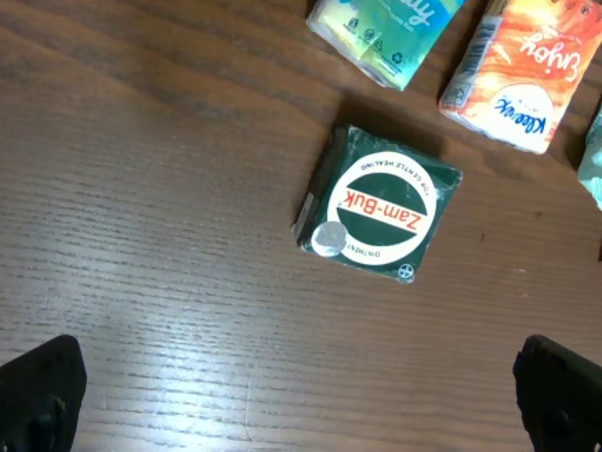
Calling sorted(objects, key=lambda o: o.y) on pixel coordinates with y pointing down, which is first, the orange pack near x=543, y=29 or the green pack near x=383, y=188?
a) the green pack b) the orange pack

b)

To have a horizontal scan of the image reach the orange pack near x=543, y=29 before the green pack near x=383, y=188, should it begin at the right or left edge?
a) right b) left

a)

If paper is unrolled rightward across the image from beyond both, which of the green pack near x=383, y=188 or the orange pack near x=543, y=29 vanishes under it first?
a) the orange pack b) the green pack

b)

